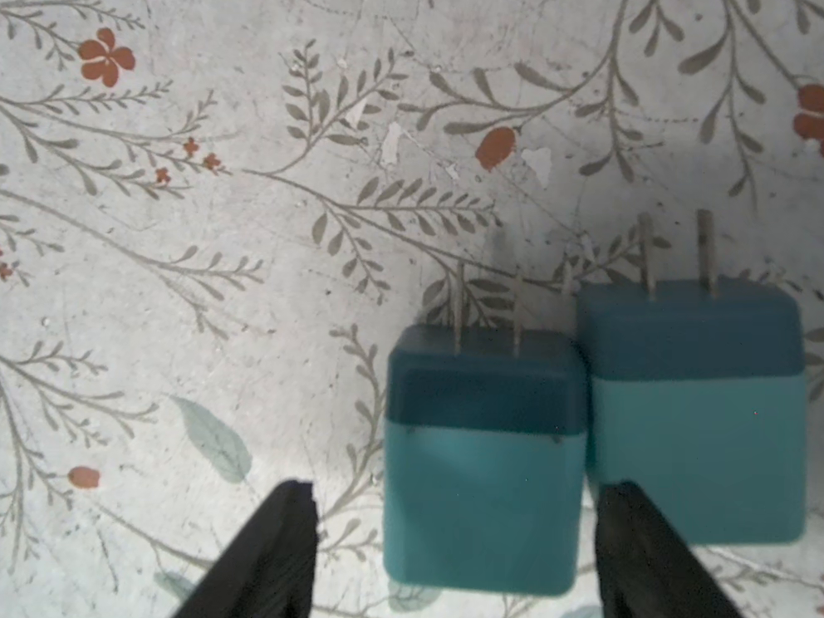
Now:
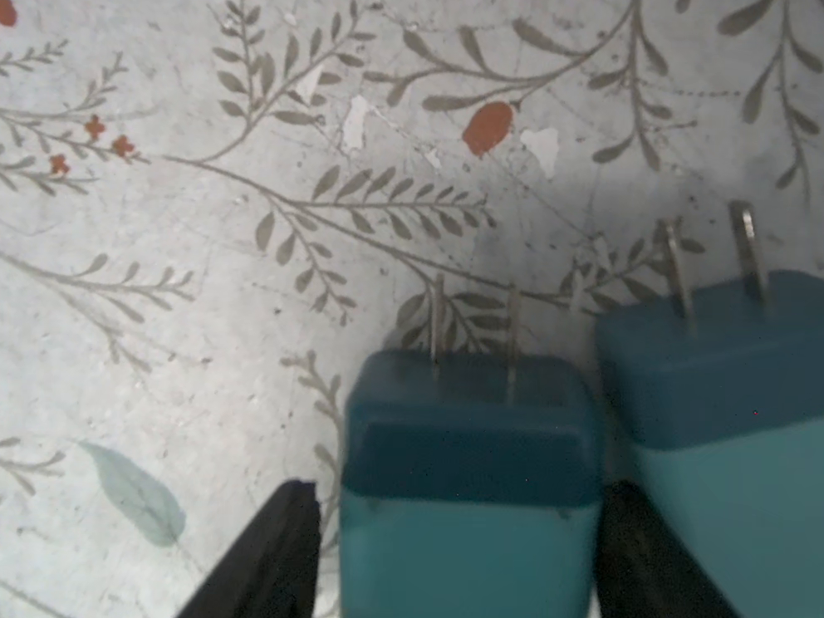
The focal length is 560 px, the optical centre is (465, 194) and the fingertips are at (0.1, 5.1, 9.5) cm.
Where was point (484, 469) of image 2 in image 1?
[493, 404]
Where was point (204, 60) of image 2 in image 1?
[276, 95]
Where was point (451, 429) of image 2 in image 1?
[466, 373]
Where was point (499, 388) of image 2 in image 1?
[507, 347]
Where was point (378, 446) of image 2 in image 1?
[413, 386]
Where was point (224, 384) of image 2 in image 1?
[285, 350]
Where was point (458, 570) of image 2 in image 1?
[475, 483]
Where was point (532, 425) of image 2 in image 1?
[532, 371]
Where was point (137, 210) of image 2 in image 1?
[221, 211]
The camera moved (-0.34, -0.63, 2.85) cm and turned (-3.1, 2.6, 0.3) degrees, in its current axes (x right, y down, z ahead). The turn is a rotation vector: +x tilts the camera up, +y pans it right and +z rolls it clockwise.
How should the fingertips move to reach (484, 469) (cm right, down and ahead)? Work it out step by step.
Match in image 1: (493, 404)
Lens distortion: small
With the camera's turn undone = (493, 404) rotated by (3.1, -2.6, -0.3) degrees = (468, 370)
Disparity in y = 370 − 469 = -99 px
Pixels from centre = 370 − 194 = 176 px
Depth = (focal length × move down − pixels from centre × move ahead) ÷ disparity = (560 × (-0.63) − 176 × 2.85) ÷ (-99) = (-352.8 − 501.6) ÷ (-99) = -854.4 ÷ (-99) = 8.6 cm
Right of the camera ≈ 0.3 cm
Down from the camera ≈ 4.0 cm
From the fingertips = (right, down, depth) − fingertips = (0.3, 4.0, 8.6) − (0.1, 5.1, 9.5) = (0.2, -1.1, -0.9) cm
Would closing now pinch that exact spot? maybe
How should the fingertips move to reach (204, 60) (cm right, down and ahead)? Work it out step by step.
Match in image 1: (276, 95)
Lens distortion: small
With the camera's turn undone = (276, 95) rotated by (3.1, -2.6, -0.3) degrees = (244, 63)
Disparity in x = 244 − 204 = 40 px
Pixels from centre = 244 − 465 = -221 px
Depth = (focal length × move right − pixels from centre × move ahead) ÷ disparity = (560 × (-0.34) − (-221) × 2.85) ÷ 40 = (-190.4 − (-629.85)) ÷ 40 = 439.45 ÷ 40 = 11.0 cm
Right of the camera = (x − centre x) × depth ÷ focal length = (204 − 465) × 11.0 ÷ 560 = -5.1 cm
Down from the camera = (y − centre y) × depth ÷ focal length = (60 − 194) × 11.0 ÷ 560 = -2.6 cm
From the fingertips = (right, down, depth) − fingertips = (-5.1, -2.6, 11.0) − (0.1, 5.1, 9.5) = (-5.2, -7.7, 1.5) cm
Would closing now pinch that exact spot? no
